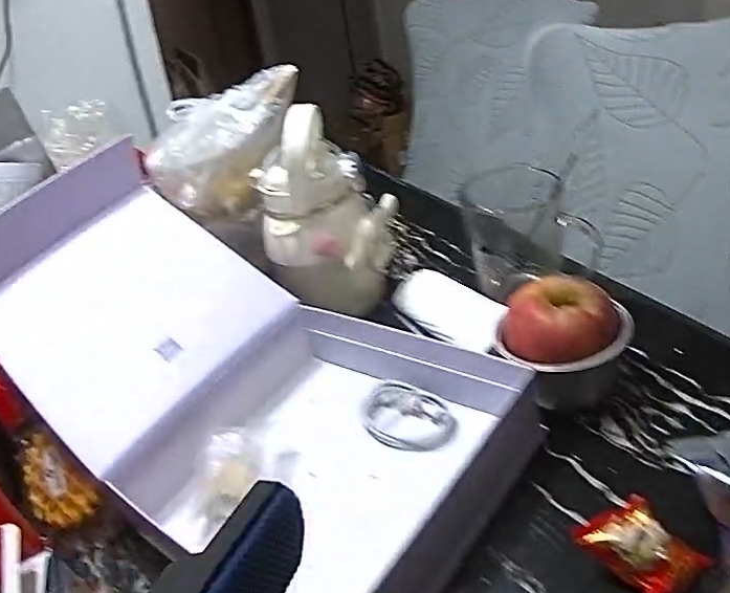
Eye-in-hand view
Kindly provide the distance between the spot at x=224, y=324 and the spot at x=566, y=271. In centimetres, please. Looks like 31.6 centimetres.
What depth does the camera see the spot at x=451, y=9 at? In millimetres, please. About 1073 millimetres.
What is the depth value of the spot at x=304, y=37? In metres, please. About 3.598 metres.
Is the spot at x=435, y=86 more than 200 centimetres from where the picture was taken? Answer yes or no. no
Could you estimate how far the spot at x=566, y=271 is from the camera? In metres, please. Estimated at 0.586 metres.
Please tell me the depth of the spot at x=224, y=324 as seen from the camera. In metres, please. Approximately 0.523 metres.
